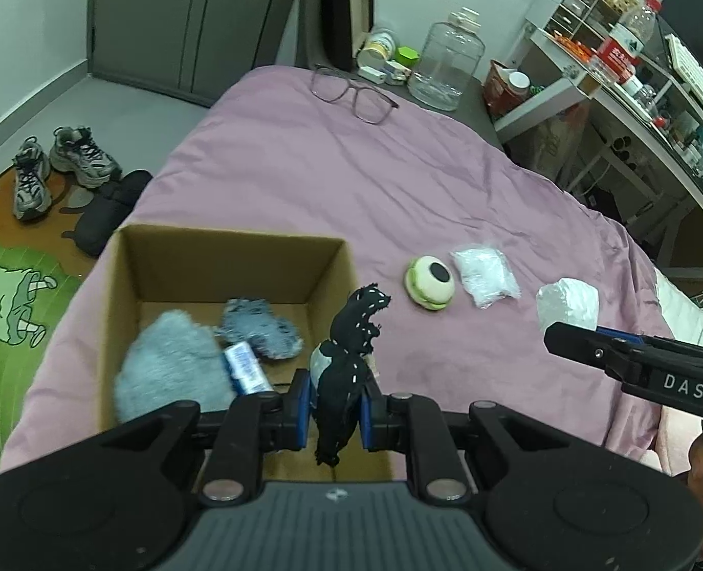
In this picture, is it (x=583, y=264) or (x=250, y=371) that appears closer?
(x=250, y=371)

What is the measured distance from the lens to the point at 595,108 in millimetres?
877

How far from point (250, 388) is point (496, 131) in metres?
0.845

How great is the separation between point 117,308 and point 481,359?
1.081ft

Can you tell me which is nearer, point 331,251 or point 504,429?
point 504,429

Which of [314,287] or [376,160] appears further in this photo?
[376,160]

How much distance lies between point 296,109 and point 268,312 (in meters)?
0.322

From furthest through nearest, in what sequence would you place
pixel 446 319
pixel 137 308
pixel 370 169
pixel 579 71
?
pixel 579 71, pixel 370 169, pixel 446 319, pixel 137 308

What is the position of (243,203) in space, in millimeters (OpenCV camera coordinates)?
(-110, -85, 375)

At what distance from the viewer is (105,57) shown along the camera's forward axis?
3.428ft

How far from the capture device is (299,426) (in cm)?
9.7

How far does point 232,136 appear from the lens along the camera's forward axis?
0.420 m

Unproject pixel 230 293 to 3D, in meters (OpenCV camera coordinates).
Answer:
(-0.096, 0.007, 0.294)

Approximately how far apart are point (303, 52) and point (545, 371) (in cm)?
65.6

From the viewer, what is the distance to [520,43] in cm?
82.3

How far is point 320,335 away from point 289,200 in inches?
6.66

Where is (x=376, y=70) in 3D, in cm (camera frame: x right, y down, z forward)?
(5.7, -45.8, 71.9)

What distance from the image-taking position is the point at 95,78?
3.592 ft

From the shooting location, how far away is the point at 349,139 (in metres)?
0.483

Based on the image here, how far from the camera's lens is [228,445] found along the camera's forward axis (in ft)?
0.235

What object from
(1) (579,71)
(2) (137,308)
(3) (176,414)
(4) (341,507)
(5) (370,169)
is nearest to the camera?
(4) (341,507)

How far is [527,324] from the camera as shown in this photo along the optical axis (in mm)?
417

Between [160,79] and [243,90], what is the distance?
95.9cm
